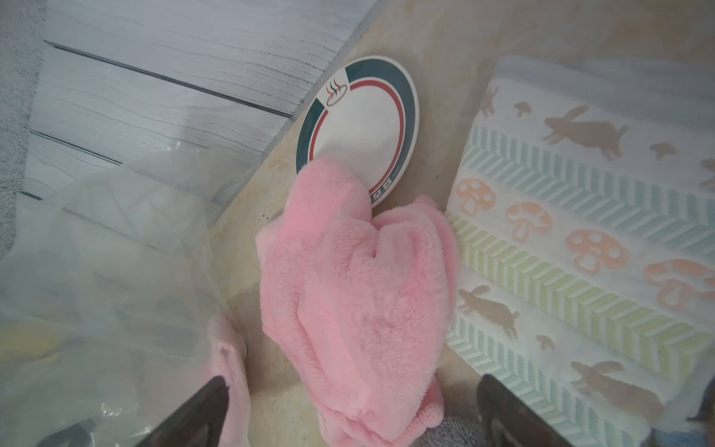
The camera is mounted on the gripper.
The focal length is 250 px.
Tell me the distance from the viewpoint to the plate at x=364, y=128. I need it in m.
0.292 m.
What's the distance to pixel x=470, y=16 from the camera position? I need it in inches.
9.4 in.
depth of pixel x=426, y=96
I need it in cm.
25.8 cm.
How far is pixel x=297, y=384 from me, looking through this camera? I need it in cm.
33.5 cm.
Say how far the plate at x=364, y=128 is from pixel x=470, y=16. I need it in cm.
13.8 cm.
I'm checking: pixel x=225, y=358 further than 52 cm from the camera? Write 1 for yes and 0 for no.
0
